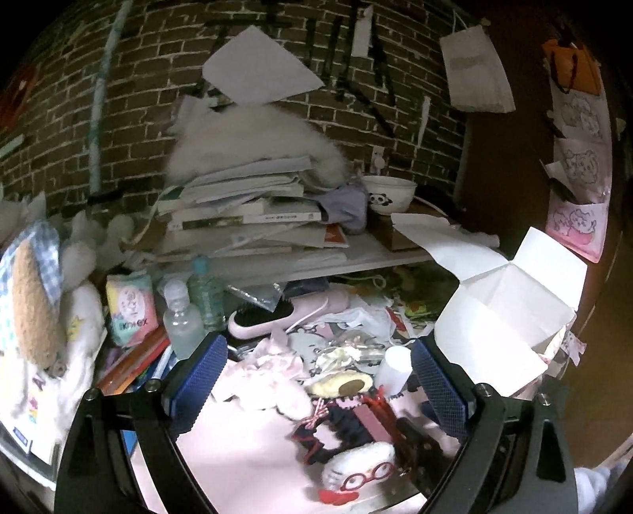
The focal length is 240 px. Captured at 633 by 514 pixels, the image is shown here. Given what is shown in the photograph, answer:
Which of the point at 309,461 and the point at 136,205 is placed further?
the point at 136,205

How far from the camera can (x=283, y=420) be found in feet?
0.732

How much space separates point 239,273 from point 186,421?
284mm

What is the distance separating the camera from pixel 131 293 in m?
0.248

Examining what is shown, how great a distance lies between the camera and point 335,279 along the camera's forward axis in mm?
460

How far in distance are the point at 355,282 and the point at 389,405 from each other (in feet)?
0.859

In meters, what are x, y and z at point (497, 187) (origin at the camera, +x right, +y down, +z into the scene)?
(0.575, -0.260, 0.580)

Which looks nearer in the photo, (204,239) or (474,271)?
(474,271)

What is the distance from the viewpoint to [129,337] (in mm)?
241

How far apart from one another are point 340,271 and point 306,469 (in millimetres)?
280

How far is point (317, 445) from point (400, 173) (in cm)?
76.1

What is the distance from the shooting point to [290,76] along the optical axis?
0.487 metres

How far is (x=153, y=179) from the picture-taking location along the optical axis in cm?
52.0

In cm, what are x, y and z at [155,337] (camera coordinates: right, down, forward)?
(-21.5, 9.1, 26.6)

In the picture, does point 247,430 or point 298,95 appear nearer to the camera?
point 247,430

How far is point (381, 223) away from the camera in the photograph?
1.420 feet

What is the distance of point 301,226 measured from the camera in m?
0.405

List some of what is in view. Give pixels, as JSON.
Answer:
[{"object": "brick wall", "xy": [138, 99]}, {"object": "plush", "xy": [35, 312]}]
